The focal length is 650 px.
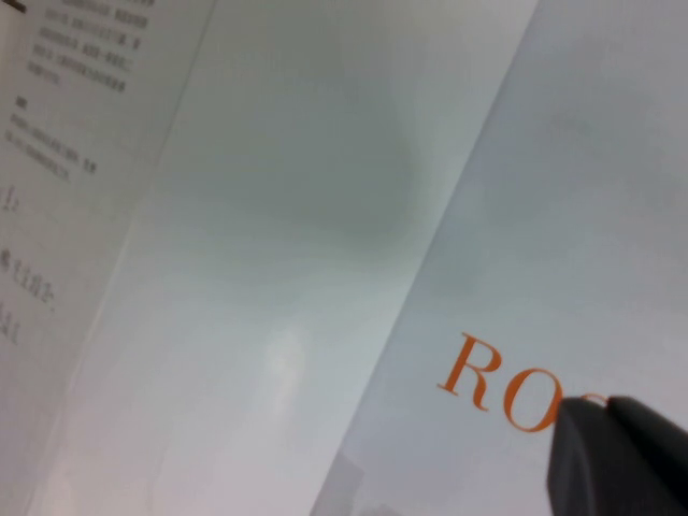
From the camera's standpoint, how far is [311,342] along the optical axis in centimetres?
20.1

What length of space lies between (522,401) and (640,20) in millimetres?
107

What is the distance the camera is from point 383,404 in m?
0.19

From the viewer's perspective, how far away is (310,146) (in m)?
0.21

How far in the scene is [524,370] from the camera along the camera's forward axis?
0.593 ft

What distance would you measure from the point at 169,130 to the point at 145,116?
1.1cm

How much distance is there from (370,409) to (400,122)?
0.09m

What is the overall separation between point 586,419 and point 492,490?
0.09 meters

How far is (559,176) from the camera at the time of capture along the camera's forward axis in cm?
18.0

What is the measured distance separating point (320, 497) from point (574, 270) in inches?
3.93

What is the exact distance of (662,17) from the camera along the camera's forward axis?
17.3 cm

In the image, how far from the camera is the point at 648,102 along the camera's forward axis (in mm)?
173

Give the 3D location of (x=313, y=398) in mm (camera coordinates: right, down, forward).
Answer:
(-9, 39, 200)

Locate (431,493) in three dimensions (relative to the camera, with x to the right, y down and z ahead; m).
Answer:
(0.026, 0.064, 0.188)

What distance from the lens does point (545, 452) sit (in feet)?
0.59

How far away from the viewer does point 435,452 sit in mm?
188

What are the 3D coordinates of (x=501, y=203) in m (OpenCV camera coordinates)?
(0.045, -0.019, 0.184)
